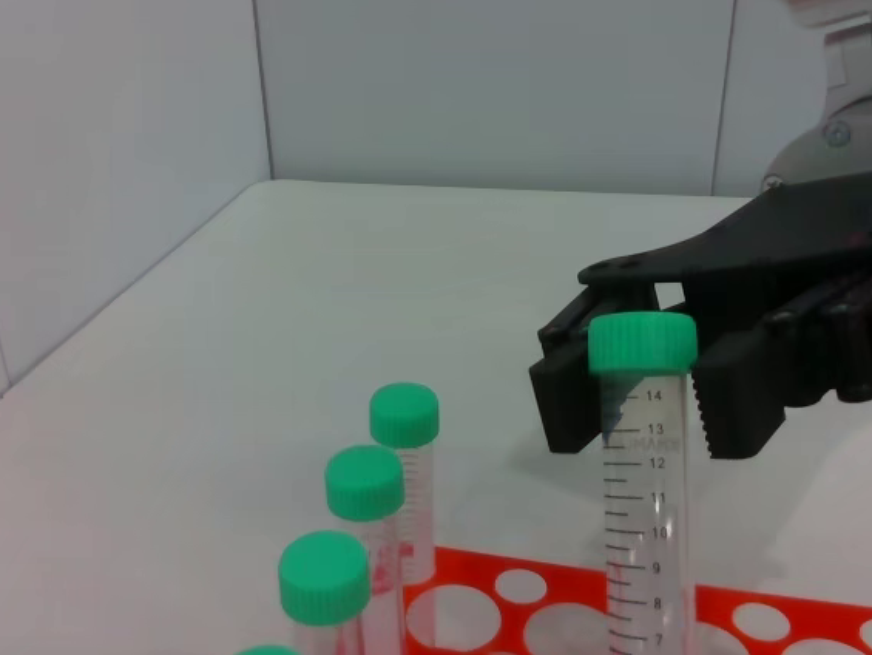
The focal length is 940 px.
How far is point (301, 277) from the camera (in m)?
0.631
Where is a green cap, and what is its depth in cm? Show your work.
Position in the image: (326, 564)
Endpoints: (320, 531), (327, 624)
Apparent span = √((327 − 320)² + (624 − 531)²) = 93 px
Actual span ≈ 2.2 cm
Distance from the camera = focal length × actual span ÷ apparent span = 940 × 2.2 ÷ 93 = 22.2 cm
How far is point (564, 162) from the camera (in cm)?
77.5
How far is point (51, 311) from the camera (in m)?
0.536
